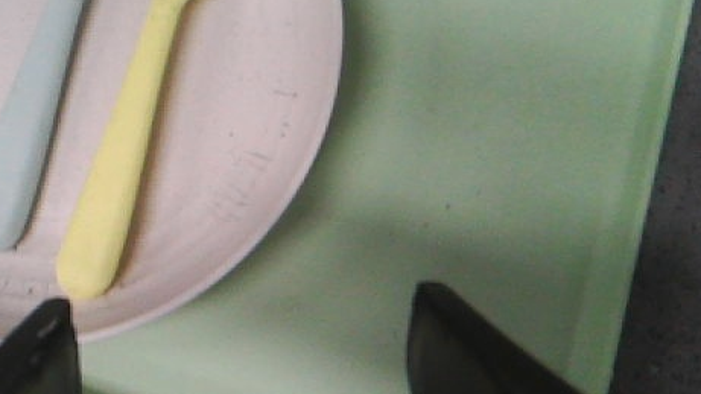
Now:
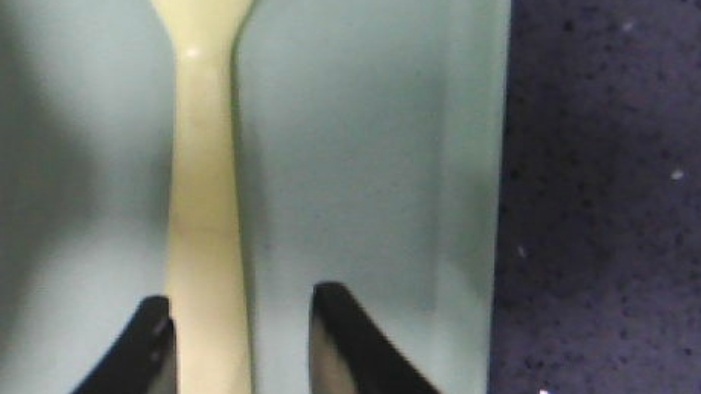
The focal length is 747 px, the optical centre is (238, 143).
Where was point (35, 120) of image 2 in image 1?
[350, 70]
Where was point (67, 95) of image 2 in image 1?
[375, 59]
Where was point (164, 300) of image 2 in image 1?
on the gripper
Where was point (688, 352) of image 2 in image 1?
out of view
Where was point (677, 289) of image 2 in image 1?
out of view
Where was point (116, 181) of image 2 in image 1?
[391, 121]
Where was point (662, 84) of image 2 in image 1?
out of view
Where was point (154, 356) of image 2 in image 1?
on the gripper
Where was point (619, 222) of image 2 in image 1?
out of view
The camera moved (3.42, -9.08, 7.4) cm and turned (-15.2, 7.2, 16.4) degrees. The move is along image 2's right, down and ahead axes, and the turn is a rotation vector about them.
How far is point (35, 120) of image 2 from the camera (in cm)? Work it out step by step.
Same point in image 1: (350, 70)
Lens distortion: small
Corrected for the turn = (350, 70) rotated by (15.2, -7.2, -16.4) degrees = (204, -154)
Parallax in y = -154 − 120 = -274 px
Pixels from centre = -154 − 143 = -297 px
Depth = (focal length × move down − pixels from centre × move ahead) / parallax = (747 × (-9.08) − (-297) × 7.4) / (-274) = (-6782.76 − (-2197.8)) / (-274) = -4584.96 / (-274) = 16.7 cm
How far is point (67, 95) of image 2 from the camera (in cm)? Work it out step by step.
Same point in image 1: (375, 59)
Lens distortion: small
Corrected for the turn = (375, 59) rotated by (15.2, -7.2, -16.4) degrees = (227, -173)
Parallax in y = -173 − 95 = -268 px
Pixels from centre = -173 − 143 = -316 px
Depth = (focal length × move down − pixels from centre × move ahead) / parallax = (747 × (-9.08) − (-316) × 7.4) / (-268) = (-6782.76 − (-2338.4)) / (-268) = -4444.36 / (-268) = 16.6 cm
